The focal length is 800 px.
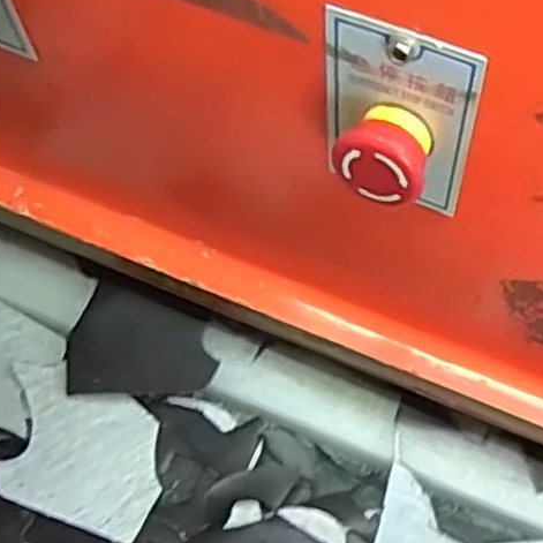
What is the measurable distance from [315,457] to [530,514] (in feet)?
0.477

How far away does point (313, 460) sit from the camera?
1.716 ft

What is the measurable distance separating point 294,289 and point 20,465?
21.2cm

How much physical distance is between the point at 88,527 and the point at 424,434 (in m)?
0.222

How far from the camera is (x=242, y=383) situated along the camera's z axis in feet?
1.710

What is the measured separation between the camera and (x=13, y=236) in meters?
0.584

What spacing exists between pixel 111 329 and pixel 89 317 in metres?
0.017

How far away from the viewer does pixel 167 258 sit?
1.635 feet

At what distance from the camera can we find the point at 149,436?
0.532 m

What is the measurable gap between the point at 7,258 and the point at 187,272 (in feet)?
0.528

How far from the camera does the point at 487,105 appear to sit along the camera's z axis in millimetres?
299

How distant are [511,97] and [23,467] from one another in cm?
38.4

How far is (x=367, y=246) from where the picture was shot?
2.083 ft

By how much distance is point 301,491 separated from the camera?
0.515 metres

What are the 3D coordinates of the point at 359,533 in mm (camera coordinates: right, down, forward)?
(56, 169, 494)

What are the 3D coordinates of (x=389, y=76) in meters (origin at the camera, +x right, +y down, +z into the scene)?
(0.044, -0.070, 0.309)

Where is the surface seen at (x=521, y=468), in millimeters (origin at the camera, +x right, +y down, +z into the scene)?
(157, 123, 478)

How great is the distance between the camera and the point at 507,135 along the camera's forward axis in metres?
0.306
